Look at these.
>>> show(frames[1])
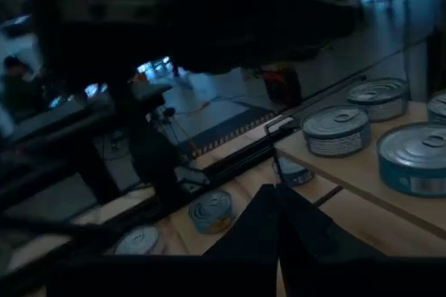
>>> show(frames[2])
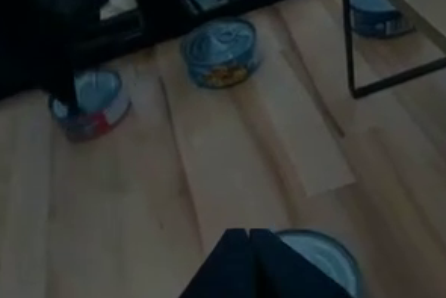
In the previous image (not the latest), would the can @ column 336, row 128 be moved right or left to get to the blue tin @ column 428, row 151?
Right.
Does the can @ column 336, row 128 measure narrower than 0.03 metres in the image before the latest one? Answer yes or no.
No.
